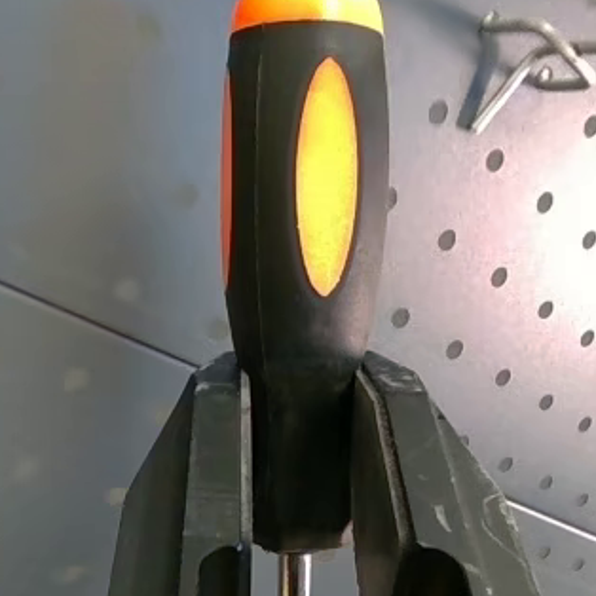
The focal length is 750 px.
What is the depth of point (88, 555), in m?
0.196
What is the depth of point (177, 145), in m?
0.168
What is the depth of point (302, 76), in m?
0.102
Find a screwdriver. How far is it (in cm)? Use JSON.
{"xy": [304, 109], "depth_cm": 10.3}
